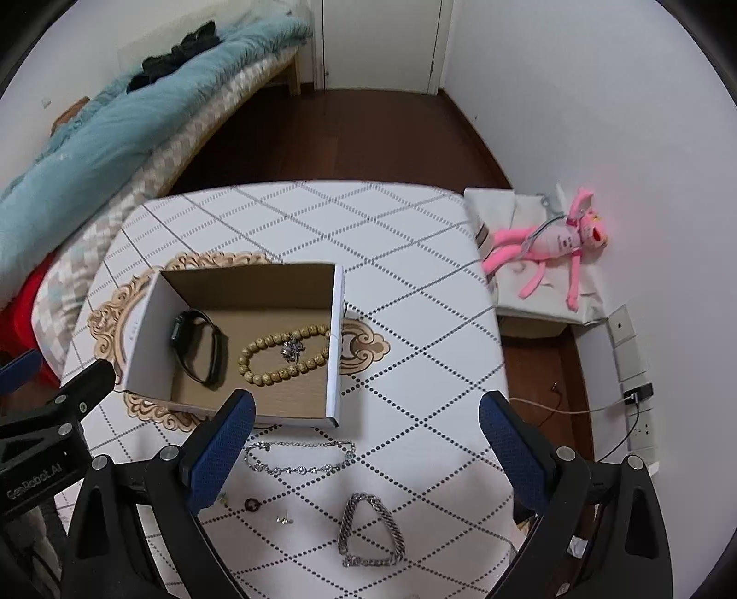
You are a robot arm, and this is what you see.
In this image, the depth of the table located at [415, 277] is roughly 30.4 centimetres.
Of the two, the black wristband located at [201, 346] and the open cardboard box located at [334, 341], the one nearest the camera is the open cardboard box.
The camera is separated from the point at [166, 228] by 33.2 centimetres.
The depth of the point at [450, 348] is 26.6 centimetres.
Of the pink plush toy located at [553, 244] and the point at [200, 311], the camera is farther from the pink plush toy located at [553, 244].
The distance from the camera to the point at [168, 160] is 46.4 centimetres.
